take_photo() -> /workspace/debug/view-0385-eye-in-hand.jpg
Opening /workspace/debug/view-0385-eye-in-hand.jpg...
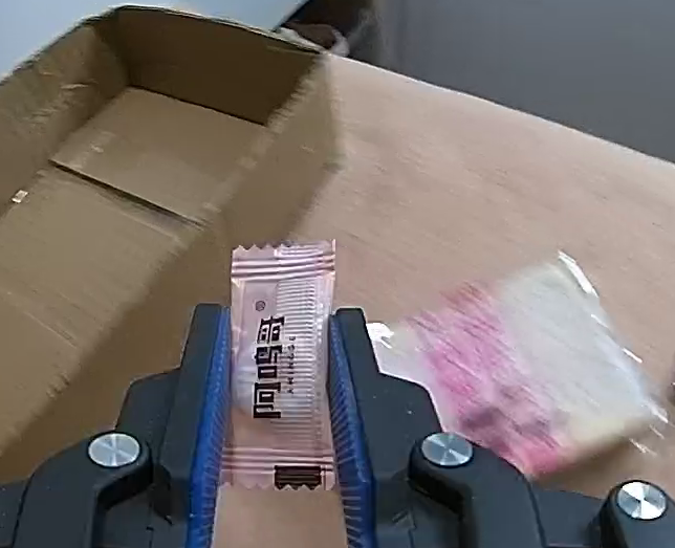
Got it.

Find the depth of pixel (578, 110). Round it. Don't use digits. eighty centimetres
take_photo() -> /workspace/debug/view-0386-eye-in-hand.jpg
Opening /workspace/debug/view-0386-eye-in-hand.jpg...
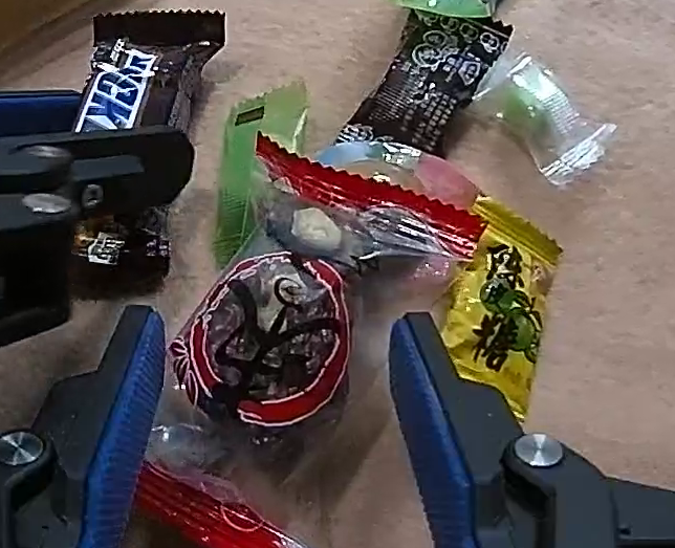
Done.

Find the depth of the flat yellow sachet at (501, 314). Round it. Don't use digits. fourteen centimetres
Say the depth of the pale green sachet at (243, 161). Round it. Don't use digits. sixteen centimetres
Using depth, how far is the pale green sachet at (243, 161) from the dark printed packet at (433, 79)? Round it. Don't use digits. five centimetres
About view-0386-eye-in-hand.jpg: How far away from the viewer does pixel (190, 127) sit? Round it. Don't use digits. seventeen centimetres
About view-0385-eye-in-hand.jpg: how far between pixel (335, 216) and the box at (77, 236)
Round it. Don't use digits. fourteen centimetres
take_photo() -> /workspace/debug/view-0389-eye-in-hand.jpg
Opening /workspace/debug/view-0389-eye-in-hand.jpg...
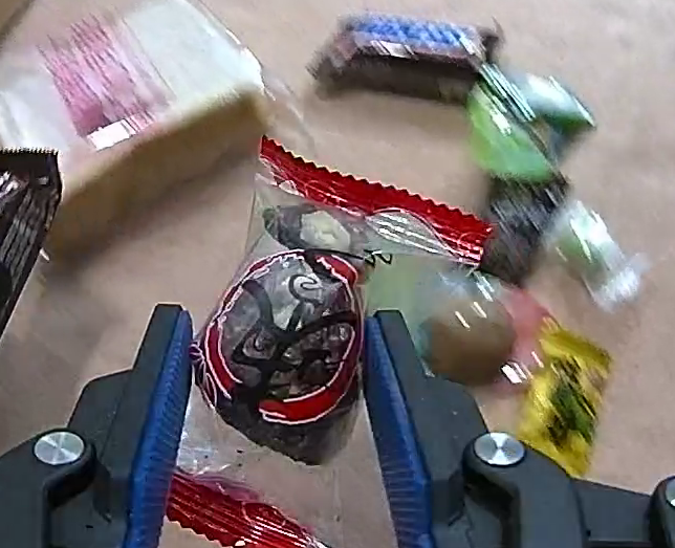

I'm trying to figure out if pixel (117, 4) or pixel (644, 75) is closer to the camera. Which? pixel (644, 75)
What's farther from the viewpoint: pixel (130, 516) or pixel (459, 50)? pixel (459, 50)
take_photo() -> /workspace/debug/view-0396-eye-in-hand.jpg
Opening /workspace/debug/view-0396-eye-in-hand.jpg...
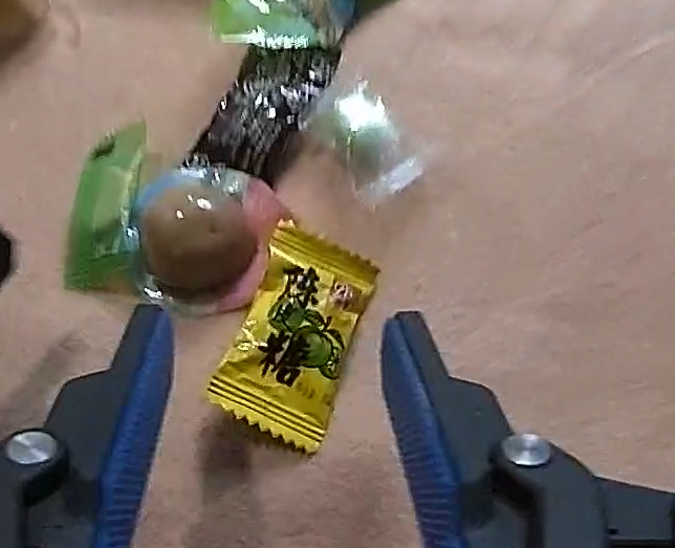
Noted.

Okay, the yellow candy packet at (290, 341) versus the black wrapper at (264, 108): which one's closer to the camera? the yellow candy packet
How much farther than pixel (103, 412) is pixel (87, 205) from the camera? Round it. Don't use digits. eight centimetres
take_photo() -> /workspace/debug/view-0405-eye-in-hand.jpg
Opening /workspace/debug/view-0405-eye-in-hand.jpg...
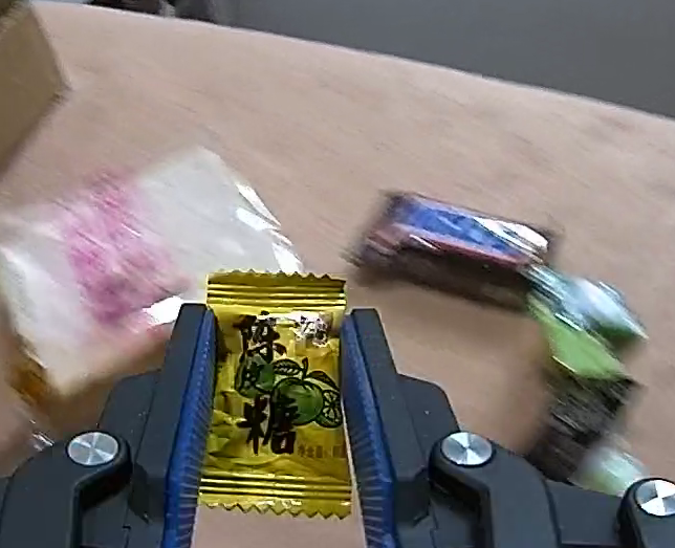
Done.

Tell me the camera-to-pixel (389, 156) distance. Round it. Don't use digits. twenty-nine centimetres
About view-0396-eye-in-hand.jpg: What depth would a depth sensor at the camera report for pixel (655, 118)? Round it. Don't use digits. seventeen centimetres
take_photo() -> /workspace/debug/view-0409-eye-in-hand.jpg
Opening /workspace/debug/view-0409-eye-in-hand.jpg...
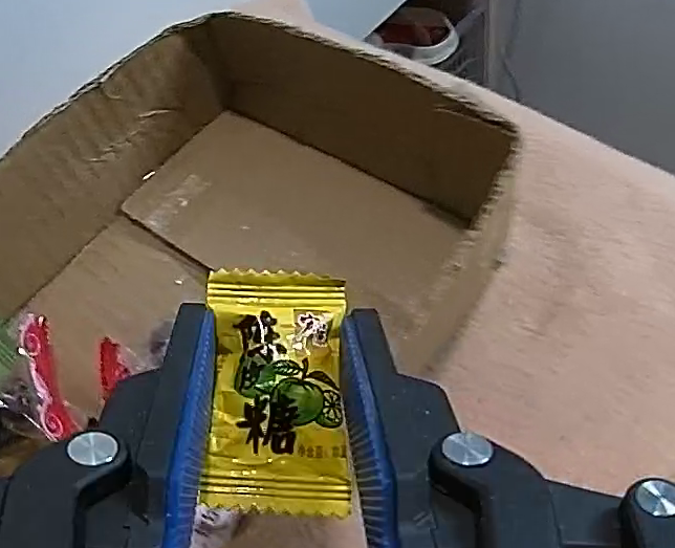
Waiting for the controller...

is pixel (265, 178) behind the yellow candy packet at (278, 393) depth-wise yes
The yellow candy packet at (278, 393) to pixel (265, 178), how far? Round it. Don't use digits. eighteen centimetres
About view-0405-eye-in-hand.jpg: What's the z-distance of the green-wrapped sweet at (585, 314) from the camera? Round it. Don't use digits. twenty-one centimetres
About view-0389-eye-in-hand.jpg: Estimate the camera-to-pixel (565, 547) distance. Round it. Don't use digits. seven centimetres
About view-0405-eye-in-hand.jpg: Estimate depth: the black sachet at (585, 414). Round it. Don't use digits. twenty centimetres
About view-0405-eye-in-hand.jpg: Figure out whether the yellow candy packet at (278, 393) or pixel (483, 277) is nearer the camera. the yellow candy packet at (278, 393)
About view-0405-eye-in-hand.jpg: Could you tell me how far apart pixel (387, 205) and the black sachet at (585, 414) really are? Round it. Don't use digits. twelve centimetres
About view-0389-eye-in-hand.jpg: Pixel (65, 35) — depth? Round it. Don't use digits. twenty-four centimetres
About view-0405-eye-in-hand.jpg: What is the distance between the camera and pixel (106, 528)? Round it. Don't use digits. seven centimetres
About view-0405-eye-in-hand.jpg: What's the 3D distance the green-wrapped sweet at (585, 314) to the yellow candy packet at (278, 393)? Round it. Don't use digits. thirteen centimetres
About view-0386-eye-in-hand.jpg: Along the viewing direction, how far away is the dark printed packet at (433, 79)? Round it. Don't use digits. sixteen centimetres
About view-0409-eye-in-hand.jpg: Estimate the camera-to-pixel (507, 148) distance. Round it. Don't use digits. twenty-one centimetres
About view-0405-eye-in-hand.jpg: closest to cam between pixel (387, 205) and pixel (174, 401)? pixel (174, 401)
